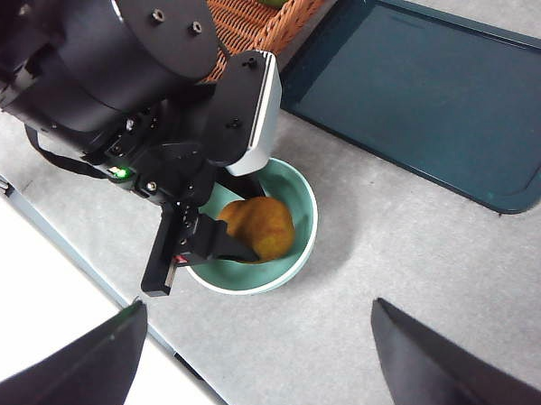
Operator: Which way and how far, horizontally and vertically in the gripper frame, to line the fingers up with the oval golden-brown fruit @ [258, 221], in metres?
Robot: left: 0.001 and down: 0.048
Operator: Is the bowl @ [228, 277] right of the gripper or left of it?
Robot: left
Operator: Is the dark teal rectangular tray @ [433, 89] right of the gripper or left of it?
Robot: right
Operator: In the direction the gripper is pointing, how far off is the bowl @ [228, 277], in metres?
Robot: 0.198
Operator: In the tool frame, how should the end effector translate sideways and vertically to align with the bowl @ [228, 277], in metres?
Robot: left: 0.026 and down: 0.102
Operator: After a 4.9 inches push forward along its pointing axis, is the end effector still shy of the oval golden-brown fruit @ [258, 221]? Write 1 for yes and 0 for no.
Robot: 1
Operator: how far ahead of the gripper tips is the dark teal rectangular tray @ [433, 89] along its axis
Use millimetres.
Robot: 292
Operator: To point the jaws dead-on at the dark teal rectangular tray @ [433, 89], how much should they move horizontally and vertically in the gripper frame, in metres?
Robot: right: 0.162 and up: 0.044
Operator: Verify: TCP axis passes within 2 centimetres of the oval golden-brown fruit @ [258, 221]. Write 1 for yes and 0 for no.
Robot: 0
